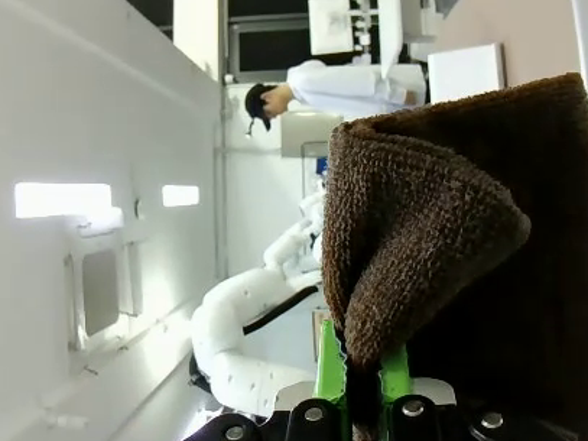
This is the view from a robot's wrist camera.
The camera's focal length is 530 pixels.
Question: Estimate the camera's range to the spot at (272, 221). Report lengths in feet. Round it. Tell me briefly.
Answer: Depth: 21 ft.

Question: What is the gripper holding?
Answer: A brown cloth

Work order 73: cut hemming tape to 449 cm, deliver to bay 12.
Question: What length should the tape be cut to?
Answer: 449 cm

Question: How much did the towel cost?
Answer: Can't tell from the photo

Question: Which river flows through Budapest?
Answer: The Danube flows through Budapest.

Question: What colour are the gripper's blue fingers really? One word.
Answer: Green

